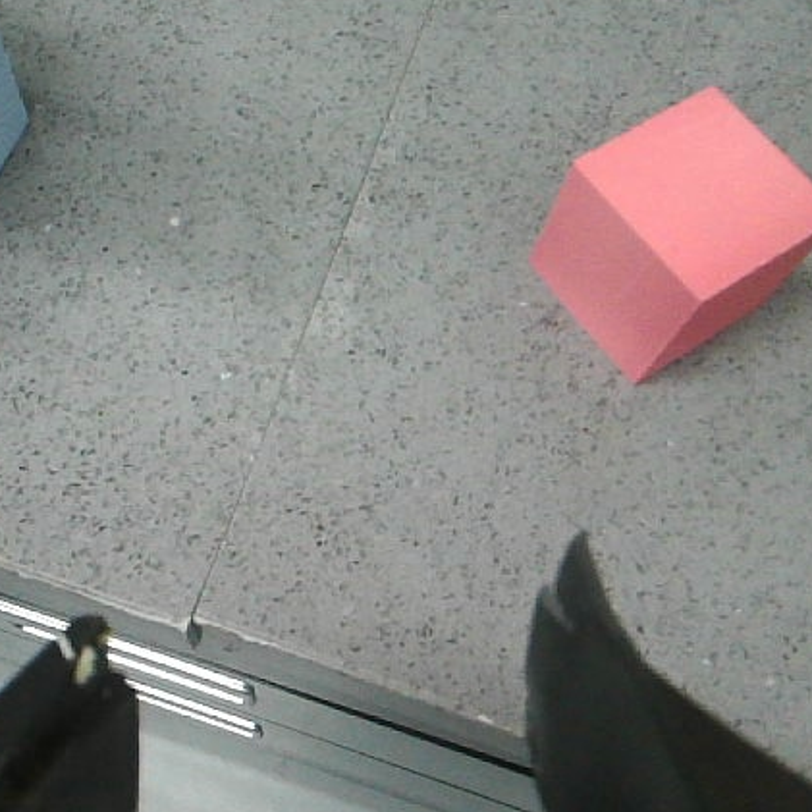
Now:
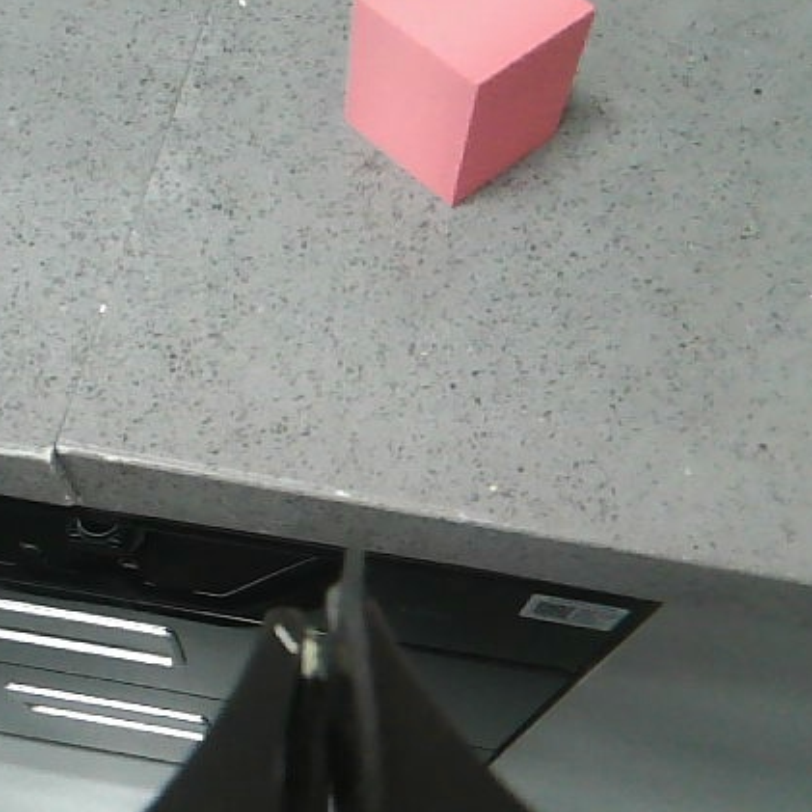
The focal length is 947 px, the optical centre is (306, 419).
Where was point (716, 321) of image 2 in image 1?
out of view
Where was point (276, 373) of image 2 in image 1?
[427, 562]
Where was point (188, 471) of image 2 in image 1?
[325, 665]
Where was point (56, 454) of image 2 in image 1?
[193, 625]
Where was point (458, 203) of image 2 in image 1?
[641, 382]
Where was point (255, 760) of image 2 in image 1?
on the gripper
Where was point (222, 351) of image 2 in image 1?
[372, 529]
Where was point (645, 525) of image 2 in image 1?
hidden
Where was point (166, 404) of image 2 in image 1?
[310, 583]
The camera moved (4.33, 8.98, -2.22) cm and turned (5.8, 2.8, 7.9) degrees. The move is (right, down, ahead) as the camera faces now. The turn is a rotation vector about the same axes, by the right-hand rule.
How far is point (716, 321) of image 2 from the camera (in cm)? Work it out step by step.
In image 1: out of view, so can't triangulate
Depth ≈ 34.3 cm
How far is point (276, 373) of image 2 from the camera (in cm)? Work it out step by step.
In image 1: (427, 562)
Lens distortion: small
With the camera's turn undone = (427, 562) rotated by (-5.8, -2.8, -7.9) degrees = (408, 645)
Disparity in y = 645 − 373 = 272 px
Pixels from centre = 645 − 419 = 226 px
Depth = (focal length × move down − pixels from centre × move ahead) / disparity = (947 × 8.98 − 226 × (-2.22)) / 272 = (8504.06 − (-501.72)) / 272 = 9005.78 / 272 = 33.1 cm
